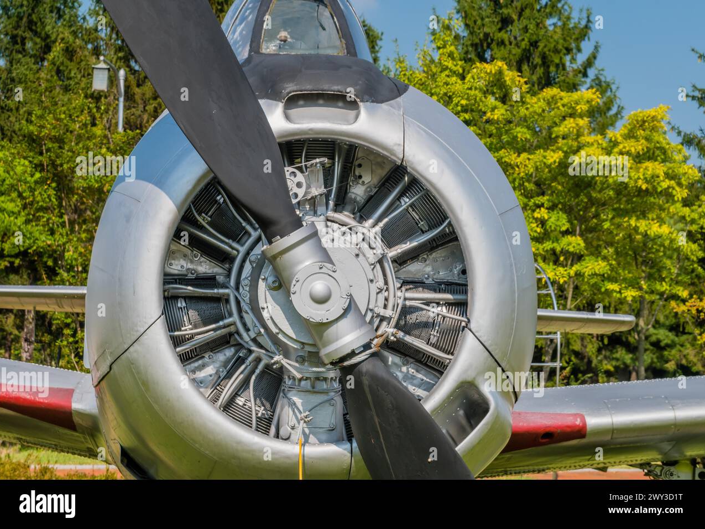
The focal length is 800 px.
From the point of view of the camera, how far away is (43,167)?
21283 millimetres

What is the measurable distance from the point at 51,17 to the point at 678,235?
25.2 m

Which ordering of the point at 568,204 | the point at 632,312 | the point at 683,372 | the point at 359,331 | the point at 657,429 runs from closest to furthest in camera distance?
1. the point at 359,331
2. the point at 657,429
3. the point at 568,204
4. the point at 632,312
5. the point at 683,372

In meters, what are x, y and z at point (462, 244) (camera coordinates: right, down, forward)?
(0.54, -0.10, 3.96)

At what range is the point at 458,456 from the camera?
375 cm

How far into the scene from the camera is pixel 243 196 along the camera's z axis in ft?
12.1

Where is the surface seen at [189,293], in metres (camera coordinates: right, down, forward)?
(-0.81, 0.14, 3.97)

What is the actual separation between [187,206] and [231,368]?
33.3 inches

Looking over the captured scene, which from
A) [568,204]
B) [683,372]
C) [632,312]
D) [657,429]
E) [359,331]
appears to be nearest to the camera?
[359,331]

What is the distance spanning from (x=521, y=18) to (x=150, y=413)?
2934 centimetres

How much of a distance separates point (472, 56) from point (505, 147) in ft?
35.7

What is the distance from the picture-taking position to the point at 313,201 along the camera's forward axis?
4125 millimetres

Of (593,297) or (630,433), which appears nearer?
(630,433)

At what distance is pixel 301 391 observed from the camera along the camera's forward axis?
396 cm

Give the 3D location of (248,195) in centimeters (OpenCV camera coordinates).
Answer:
(-48, -32, 368)

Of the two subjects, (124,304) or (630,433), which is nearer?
(124,304)

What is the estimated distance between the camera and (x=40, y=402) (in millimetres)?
6144

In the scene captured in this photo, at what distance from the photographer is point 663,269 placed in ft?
73.3

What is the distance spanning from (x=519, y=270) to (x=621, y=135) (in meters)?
17.3

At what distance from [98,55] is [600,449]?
2788 cm

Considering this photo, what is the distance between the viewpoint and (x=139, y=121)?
2714 centimetres

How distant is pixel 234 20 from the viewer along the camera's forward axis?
5.10 m

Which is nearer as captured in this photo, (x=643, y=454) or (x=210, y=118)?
(x=210, y=118)
